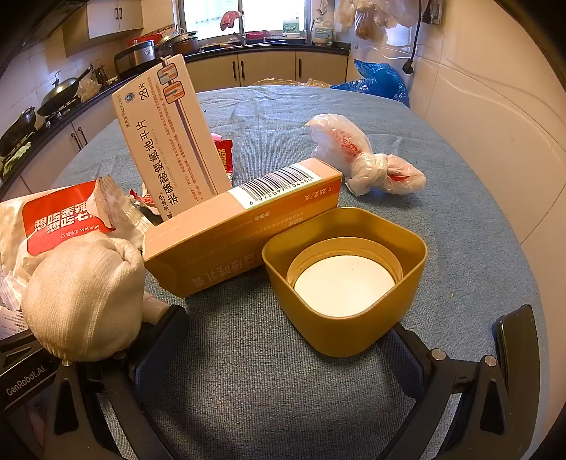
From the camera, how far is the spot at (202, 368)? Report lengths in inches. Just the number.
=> 3.6
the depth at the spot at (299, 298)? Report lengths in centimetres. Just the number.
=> 7.9
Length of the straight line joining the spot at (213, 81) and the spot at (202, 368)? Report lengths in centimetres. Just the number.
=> 157.6
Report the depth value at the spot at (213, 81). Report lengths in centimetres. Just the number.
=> 109.7
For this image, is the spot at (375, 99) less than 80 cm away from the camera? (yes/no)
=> yes
